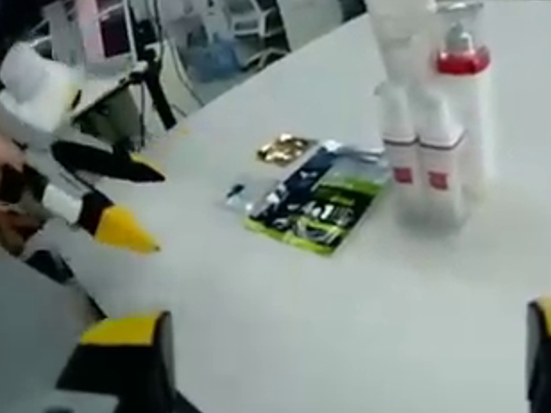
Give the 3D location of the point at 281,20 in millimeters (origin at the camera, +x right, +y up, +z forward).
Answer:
(10, 1692, 3151)

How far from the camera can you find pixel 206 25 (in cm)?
366.5

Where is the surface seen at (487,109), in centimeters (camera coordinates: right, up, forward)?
(16.2, 7.2, 24.8)

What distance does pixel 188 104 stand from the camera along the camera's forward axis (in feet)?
7.407

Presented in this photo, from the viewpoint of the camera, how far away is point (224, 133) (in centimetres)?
60.0

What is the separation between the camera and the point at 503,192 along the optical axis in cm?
28.6

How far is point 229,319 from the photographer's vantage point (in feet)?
0.959

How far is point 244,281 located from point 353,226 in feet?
0.350

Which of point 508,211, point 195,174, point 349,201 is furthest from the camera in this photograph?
point 195,174

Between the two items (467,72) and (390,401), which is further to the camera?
(467,72)

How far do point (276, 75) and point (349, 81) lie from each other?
217 millimetres

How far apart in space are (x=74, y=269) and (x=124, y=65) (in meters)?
0.441

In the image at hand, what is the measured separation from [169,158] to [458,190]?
46.3 cm

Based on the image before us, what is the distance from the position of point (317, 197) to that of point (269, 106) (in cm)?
31.1

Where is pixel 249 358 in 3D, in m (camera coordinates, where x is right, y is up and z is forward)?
(-0.022, -0.110, 0.256)

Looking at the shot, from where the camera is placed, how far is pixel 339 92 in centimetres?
58.6

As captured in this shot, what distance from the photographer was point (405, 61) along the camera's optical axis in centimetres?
26.6

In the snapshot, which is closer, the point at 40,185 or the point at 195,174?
the point at 40,185

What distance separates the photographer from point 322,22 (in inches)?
109.18

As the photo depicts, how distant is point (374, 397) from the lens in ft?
0.657

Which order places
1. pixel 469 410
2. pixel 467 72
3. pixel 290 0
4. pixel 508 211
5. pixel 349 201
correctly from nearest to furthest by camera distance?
pixel 469 410 → pixel 467 72 → pixel 508 211 → pixel 349 201 → pixel 290 0

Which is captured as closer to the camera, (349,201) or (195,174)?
(349,201)

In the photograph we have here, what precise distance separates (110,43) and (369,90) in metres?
0.553
